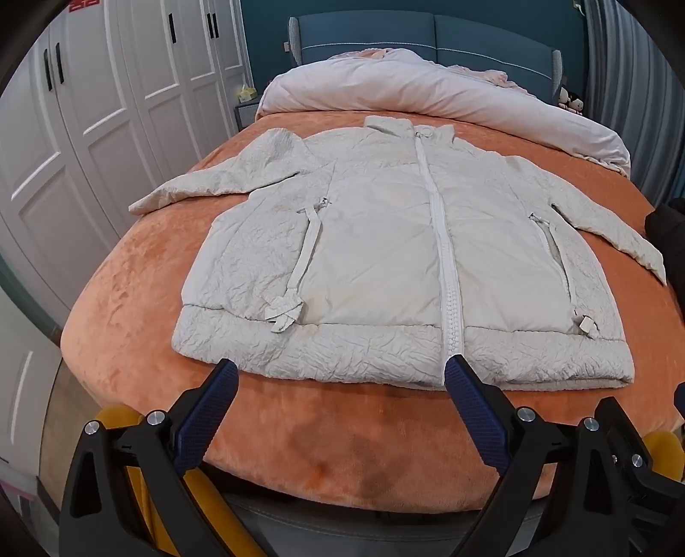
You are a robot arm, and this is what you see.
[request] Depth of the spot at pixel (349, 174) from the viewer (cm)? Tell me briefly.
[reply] Roughly 40.5 cm from the viewpoint.
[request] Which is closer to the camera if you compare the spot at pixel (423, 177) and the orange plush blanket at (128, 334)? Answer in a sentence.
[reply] The closer one is the orange plush blanket at (128, 334).
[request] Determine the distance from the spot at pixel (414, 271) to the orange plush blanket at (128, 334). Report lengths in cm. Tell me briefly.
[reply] About 34.6 cm, straight-line.
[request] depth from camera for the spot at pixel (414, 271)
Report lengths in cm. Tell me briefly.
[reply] Maybe 22.0 cm.
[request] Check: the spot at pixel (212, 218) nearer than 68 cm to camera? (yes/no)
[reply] yes
